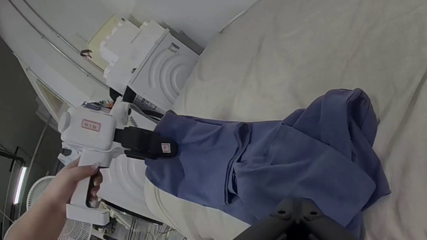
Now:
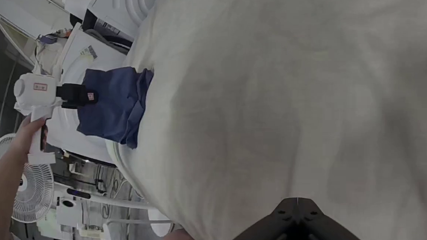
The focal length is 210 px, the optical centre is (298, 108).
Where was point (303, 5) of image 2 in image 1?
[278, 78]
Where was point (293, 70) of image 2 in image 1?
[272, 116]
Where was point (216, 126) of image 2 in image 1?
hidden
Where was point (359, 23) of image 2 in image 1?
[303, 83]
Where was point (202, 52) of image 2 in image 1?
[224, 116]
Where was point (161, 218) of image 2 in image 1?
out of view
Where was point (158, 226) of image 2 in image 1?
out of view
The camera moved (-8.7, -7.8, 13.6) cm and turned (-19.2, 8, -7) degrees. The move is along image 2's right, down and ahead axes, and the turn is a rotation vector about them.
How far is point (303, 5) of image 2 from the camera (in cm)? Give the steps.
Match in image 1: (278, 78)
Lens distortion: too large to triangulate
Depth by eye ≈ 23.3 cm
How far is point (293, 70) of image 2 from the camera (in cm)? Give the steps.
Match in image 1: (272, 116)
Lens distortion: small
Without the rotation = (272, 116) rotated by (19.2, -8, 7) degrees = (243, 37)
Parallax in x = 243 - 293 = -50 px
Pixels from centre = 243 - 298 = -55 px
Depth = (focal length × move right - pixels from centre × move ahead) / parallax = (210 × (-8.7) - (-55) × 13.6) / (-50) = (-1827 - (-748)) / (-50) = -1079 / (-50) = 21.6 cm
